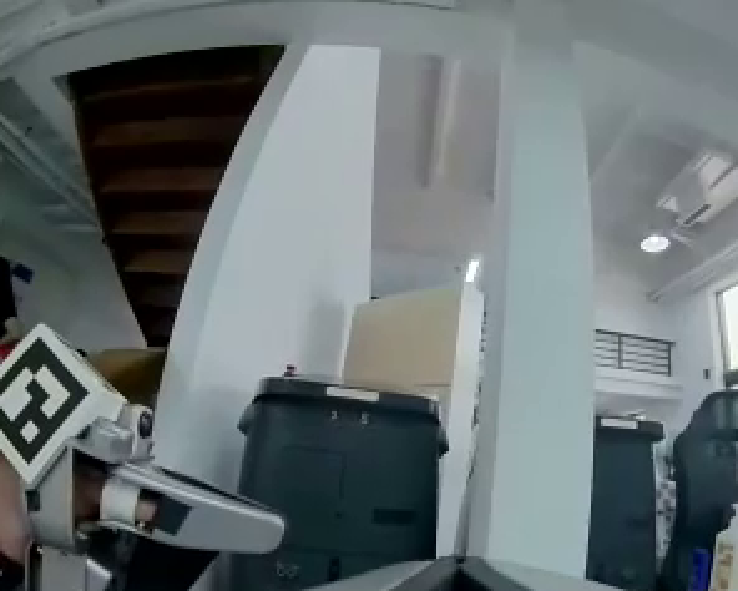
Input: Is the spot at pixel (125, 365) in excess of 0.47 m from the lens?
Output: Yes.
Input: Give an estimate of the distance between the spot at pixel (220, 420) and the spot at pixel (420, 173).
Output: 5.48 m
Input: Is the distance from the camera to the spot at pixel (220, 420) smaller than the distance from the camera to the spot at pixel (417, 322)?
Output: Yes.
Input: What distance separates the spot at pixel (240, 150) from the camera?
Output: It's roughly 1.26 m from the lens.
